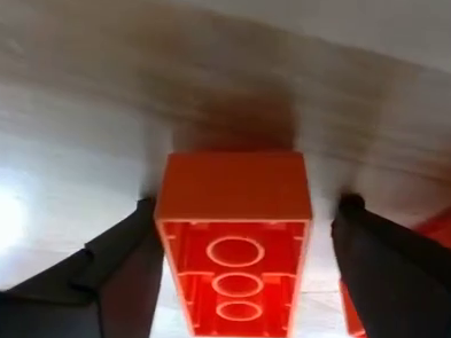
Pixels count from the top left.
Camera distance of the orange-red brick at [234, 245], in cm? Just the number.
9

